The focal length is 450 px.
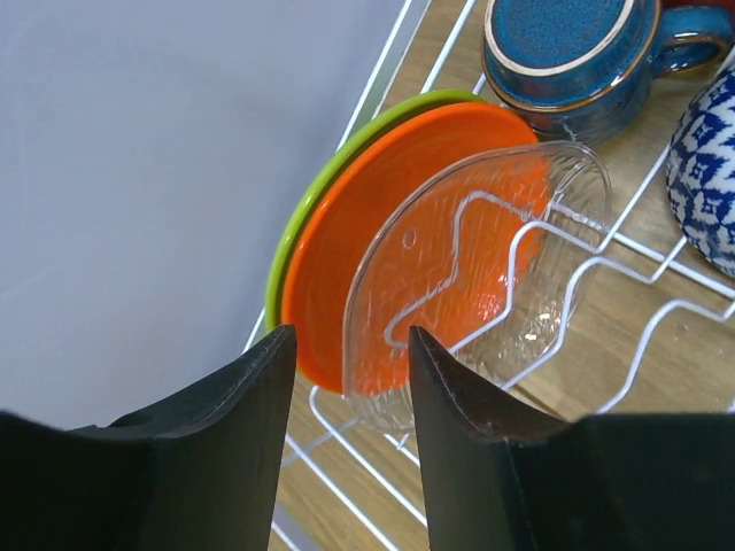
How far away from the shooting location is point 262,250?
14.40 inches

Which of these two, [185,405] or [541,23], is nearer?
[185,405]

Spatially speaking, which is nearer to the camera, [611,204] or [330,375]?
[330,375]

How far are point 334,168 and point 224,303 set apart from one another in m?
0.245

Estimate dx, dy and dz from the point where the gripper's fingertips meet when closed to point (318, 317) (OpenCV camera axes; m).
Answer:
(-0.015, -0.003, 0.040)

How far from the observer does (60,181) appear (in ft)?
0.730

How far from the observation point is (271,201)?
34.4 centimetres

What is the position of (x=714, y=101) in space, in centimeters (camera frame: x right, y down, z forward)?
(13.4, -7.0, 17.2)

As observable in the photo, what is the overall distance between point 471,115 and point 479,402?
123 mm

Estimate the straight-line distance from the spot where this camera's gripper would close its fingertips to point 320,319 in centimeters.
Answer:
4.4

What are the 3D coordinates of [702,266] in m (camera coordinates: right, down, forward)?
(0.161, -0.007, 0.215)

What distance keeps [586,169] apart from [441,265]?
0.340 feet

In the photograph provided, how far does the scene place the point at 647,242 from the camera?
0.228 metres

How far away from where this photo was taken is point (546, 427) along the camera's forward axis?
6.8cm

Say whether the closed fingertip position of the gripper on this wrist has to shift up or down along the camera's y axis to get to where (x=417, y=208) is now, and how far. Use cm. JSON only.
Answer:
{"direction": "up", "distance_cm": 4.7}

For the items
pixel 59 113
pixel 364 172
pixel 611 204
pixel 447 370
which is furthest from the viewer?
pixel 611 204

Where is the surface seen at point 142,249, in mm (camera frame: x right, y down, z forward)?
(-143, -20, 281)

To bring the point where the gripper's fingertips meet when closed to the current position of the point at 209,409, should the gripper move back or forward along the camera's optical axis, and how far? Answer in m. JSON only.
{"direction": "back", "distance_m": 0.068}

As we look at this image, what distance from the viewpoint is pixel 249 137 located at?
296 millimetres

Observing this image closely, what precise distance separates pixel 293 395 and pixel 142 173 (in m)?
0.191

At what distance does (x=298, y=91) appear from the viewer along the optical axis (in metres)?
0.304

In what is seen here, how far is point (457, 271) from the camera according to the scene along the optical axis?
0.705 ft

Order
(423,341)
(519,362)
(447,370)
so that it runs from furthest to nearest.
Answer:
1. (519,362)
2. (423,341)
3. (447,370)

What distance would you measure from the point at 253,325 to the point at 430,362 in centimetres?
32.7

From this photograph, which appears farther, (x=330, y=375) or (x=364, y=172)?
(x=330, y=375)

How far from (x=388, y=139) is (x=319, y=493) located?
0.283 metres

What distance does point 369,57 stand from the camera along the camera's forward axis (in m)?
0.331
